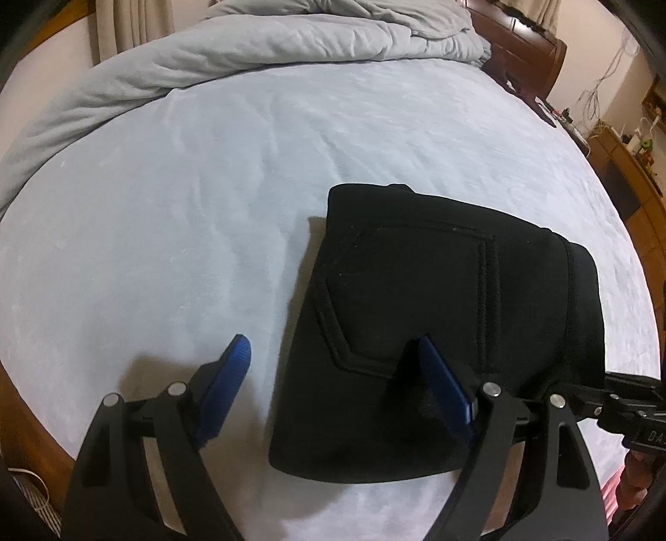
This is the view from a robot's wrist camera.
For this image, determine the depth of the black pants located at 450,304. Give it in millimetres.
Approximately 130 millimetres.
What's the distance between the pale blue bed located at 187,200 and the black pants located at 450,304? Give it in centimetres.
Estimated: 23.0 centimetres.
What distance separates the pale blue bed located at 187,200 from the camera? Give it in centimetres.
Roughly 20.6 centimetres.
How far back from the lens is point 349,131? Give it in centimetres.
Roughly 30.6 centimetres.
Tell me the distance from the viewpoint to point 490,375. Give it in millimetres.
That's 111 millimetres.
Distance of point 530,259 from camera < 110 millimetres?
no
